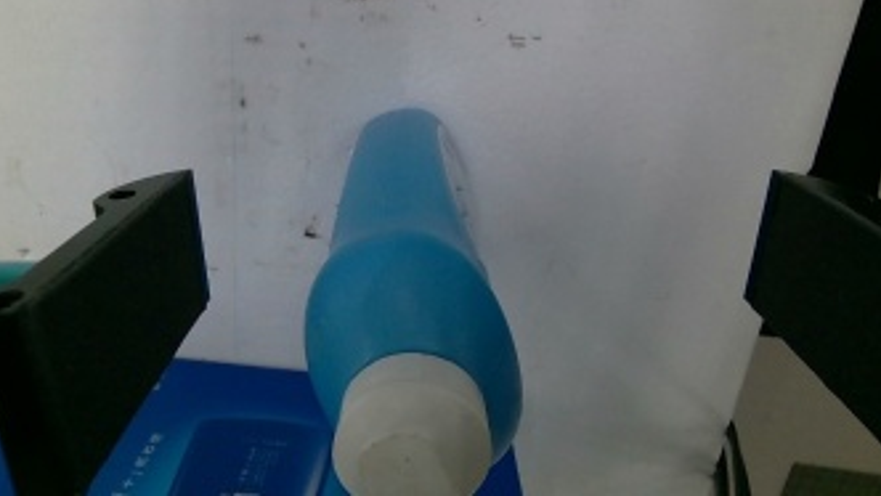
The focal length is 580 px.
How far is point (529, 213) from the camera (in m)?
0.306
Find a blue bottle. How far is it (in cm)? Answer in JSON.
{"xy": [409, 343], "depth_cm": 12.6}
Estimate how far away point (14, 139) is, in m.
0.290
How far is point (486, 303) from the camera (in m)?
0.139
